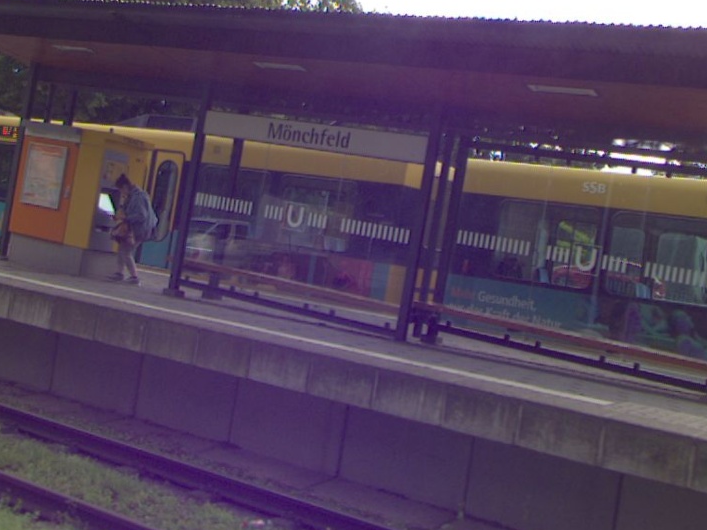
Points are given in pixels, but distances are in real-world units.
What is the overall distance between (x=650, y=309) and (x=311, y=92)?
212 inches

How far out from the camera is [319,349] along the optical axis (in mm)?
8279

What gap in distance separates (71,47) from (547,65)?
642cm

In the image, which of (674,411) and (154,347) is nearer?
(674,411)

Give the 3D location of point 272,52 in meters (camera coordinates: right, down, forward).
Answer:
(-0.88, -2.21, 10.57)

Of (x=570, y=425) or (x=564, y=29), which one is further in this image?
(x=564, y=29)

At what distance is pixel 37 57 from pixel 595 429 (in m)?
9.98

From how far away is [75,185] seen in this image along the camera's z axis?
13.5 meters

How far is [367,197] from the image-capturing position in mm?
15594

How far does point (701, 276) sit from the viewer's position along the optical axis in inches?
401

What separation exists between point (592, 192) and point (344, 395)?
7196 millimetres

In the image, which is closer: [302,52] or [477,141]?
[302,52]

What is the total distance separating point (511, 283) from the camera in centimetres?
1438

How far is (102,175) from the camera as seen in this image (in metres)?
13.3

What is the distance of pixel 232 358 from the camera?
847 centimetres

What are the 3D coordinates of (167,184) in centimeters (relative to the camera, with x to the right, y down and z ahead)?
(-375, -157, 1968)

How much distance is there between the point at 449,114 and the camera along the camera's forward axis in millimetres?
10883

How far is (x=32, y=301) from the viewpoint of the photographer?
9.69m

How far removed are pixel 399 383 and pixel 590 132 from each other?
3.95 metres

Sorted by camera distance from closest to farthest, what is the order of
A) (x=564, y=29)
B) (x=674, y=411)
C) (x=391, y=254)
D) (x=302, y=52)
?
1. (x=674, y=411)
2. (x=564, y=29)
3. (x=302, y=52)
4. (x=391, y=254)

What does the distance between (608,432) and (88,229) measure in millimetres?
8553

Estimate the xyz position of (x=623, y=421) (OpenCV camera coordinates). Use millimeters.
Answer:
(1841, 1023, 6818)

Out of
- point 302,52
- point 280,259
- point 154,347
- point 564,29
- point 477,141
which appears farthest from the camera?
point 280,259
